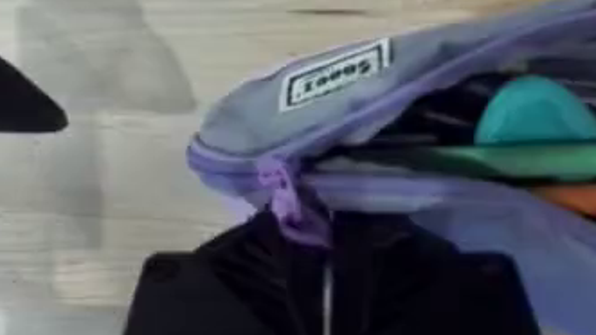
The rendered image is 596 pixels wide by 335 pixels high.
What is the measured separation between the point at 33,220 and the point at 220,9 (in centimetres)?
13.6

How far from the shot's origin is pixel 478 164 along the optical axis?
21.6 cm

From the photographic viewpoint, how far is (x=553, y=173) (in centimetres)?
20.6

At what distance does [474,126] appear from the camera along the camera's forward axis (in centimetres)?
22.1

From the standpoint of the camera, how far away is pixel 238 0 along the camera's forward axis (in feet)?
0.92

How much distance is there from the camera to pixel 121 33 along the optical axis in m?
0.30

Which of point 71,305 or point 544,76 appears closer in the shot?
point 544,76

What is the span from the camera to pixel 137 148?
0.980 ft

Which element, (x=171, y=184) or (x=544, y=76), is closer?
(x=544, y=76)

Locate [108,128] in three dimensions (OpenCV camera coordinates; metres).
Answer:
(-0.086, -0.018, 0.302)

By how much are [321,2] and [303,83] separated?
2.35 inches

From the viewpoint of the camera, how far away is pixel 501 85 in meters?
0.21

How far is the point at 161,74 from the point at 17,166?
88mm

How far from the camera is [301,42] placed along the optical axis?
27.2cm

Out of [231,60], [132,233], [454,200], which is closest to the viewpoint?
[454,200]

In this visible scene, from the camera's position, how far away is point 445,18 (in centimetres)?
25.4

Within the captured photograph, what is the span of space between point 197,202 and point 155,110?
0.147ft

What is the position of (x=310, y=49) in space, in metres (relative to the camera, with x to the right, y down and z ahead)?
(0.005, -0.049, 0.271)

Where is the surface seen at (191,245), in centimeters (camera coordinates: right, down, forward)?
(-4.7, 3.5, 29.5)

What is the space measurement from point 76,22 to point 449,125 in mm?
180

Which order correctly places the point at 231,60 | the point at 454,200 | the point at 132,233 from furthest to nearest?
the point at 132,233
the point at 231,60
the point at 454,200

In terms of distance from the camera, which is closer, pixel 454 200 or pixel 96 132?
pixel 454 200

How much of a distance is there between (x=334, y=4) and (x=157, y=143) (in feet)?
0.33
